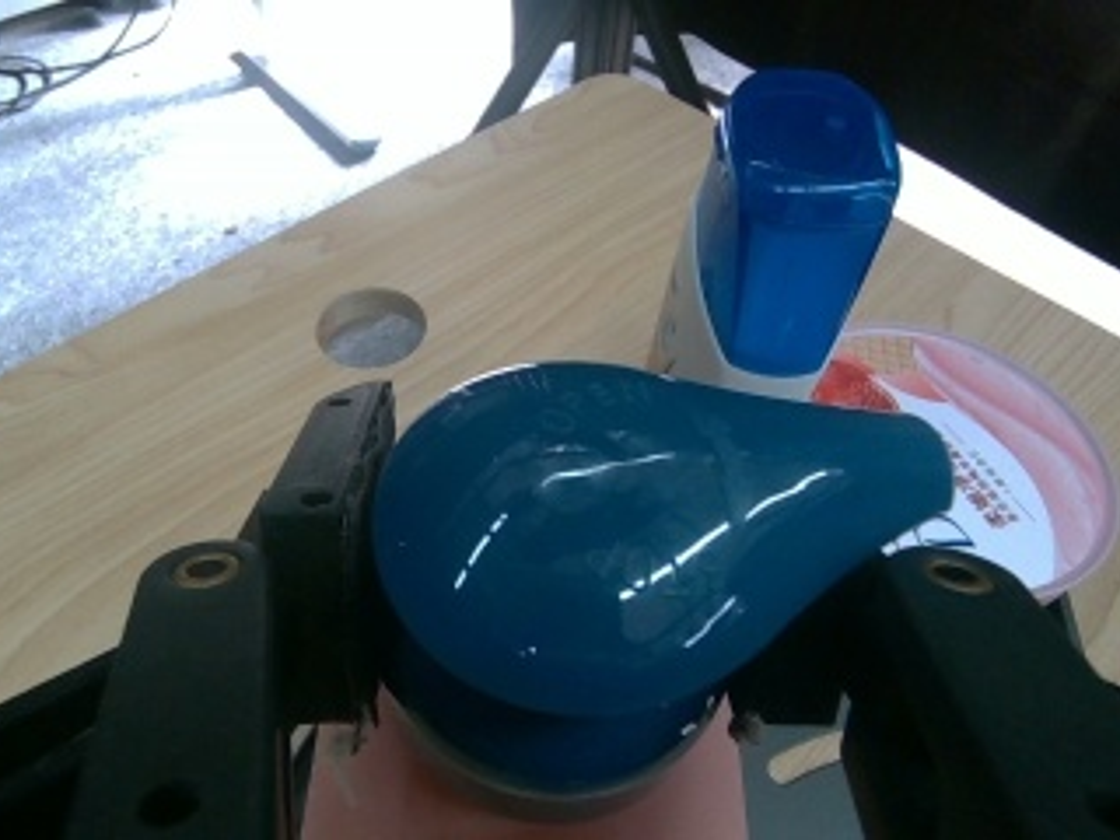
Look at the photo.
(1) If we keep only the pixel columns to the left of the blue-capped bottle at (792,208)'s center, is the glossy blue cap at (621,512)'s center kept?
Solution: yes
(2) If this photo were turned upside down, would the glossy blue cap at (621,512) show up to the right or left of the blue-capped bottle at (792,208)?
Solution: right
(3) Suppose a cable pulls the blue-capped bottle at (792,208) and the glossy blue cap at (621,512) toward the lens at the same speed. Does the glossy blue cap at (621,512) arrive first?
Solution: yes
